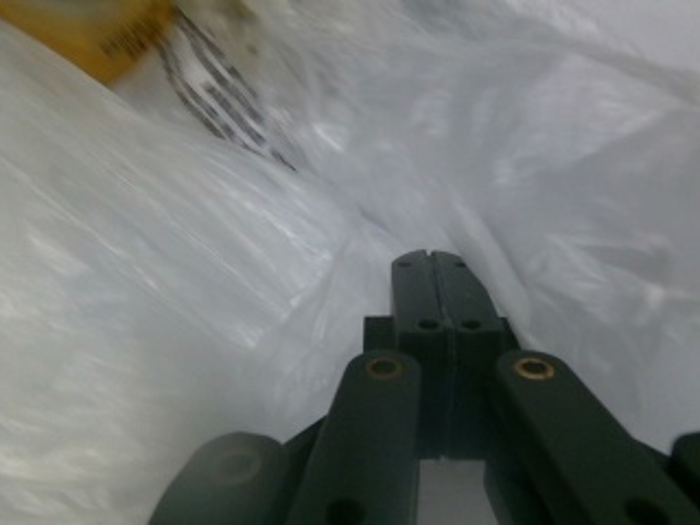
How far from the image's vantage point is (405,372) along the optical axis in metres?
0.072

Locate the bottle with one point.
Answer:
[88, 27]

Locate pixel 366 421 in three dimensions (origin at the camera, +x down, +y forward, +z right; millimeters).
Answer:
(21, 62, 2)

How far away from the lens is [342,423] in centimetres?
6.1

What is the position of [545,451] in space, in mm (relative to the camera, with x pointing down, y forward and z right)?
(23, 56, 24)

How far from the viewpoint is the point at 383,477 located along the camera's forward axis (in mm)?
52

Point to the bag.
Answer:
(88, 285)

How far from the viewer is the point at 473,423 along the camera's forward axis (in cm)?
8.0

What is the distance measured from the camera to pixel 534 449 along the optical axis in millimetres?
58

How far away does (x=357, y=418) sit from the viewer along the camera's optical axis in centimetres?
6.2

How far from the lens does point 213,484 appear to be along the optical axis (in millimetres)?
56

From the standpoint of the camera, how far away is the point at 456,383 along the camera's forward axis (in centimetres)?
8.2
